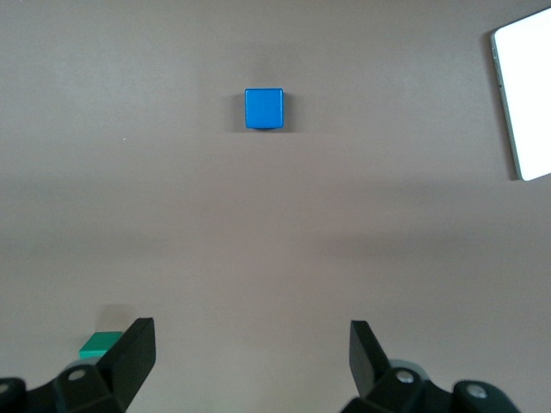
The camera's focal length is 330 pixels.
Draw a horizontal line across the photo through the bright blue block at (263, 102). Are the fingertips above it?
no
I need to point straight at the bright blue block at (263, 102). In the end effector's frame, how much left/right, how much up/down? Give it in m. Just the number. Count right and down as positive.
[-0.005, -0.163]
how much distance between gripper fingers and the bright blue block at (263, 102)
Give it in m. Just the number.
0.328
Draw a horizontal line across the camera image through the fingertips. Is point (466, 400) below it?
yes
